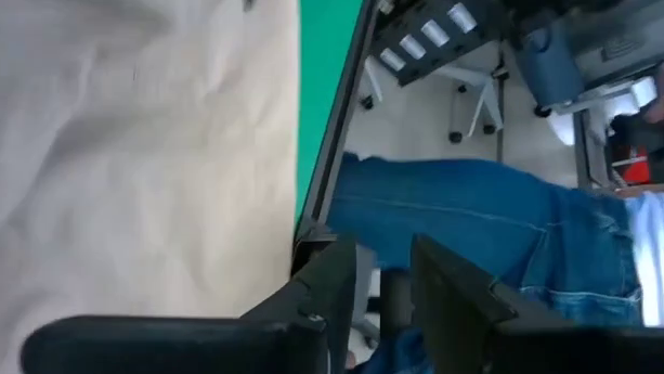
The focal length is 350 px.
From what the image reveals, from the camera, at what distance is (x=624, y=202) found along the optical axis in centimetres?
58.6

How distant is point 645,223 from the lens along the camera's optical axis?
0.53m

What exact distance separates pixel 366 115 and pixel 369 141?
0.372 ft

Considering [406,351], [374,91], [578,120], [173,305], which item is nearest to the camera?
[173,305]

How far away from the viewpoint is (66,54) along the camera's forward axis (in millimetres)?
169

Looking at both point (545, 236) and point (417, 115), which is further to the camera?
point (417, 115)

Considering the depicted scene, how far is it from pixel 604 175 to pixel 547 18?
5.992 feet

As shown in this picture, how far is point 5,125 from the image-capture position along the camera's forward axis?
0.15 metres

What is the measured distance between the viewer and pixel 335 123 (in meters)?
0.27

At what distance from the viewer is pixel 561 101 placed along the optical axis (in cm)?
149.0

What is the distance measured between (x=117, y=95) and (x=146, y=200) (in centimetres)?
5.5

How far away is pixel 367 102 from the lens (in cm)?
144.9

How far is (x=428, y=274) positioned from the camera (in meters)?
0.08

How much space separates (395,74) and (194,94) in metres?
0.46

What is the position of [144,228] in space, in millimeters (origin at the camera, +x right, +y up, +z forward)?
(-93, -21, 176)

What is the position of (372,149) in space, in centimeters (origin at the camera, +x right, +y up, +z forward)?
(16.3, 15.3, 141.7)

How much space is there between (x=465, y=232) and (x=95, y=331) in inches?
20.75

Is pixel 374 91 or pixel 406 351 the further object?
pixel 374 91

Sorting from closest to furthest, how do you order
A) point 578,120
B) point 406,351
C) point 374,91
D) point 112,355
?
point 112,355
point 406,351
point 374,91
point 578,120

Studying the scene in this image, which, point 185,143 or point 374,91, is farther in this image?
point 374,91

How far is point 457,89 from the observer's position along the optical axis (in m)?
1.91

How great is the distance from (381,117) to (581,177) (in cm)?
114.6

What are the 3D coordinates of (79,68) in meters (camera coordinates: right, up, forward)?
(-0.123, 0.057, 0.171)
